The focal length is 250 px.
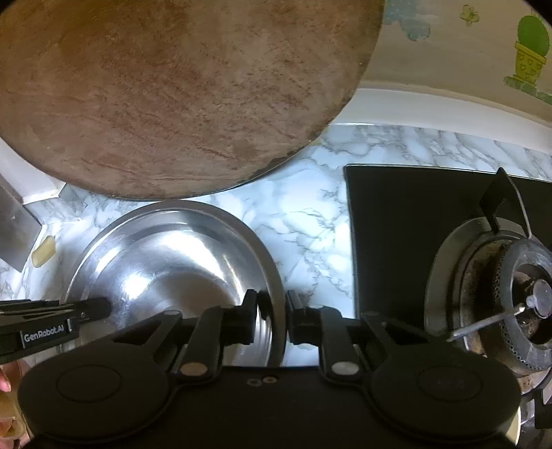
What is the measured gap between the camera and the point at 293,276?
0.204m

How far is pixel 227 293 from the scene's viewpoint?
17.6 centimetres

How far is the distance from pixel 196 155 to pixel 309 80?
11.7cm

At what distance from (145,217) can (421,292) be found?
21.8 centimetres

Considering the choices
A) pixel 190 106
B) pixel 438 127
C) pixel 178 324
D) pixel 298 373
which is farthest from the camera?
pixel 438 127

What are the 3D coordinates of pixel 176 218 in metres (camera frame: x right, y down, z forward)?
(-0.066, -0.012, 0.173)

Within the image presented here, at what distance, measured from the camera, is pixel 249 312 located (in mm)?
102

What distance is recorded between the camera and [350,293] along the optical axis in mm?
189

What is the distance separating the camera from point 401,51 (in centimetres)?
20.8

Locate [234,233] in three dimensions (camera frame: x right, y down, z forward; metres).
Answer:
(-0.022, -0.001, 0.156)

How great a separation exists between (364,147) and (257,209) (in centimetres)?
14.6

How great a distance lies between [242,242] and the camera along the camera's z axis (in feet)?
0.504

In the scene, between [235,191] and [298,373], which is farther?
[235,191]

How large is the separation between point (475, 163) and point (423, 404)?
12.83 inches

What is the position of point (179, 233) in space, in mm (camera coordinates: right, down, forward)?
(-67, -1, 181)

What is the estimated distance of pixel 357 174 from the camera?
24.7cm

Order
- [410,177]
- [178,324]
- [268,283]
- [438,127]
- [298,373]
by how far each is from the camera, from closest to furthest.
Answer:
[298,373], [178,324], [268,283], [410,177], [438,127]

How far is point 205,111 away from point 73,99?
0.118 m

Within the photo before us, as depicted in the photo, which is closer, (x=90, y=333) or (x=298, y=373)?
(x=298, y=373)

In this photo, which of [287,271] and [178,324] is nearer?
[178,324]

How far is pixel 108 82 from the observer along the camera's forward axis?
0.139 m

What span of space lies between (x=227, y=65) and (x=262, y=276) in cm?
14.0

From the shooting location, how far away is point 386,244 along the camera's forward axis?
0.658 ft
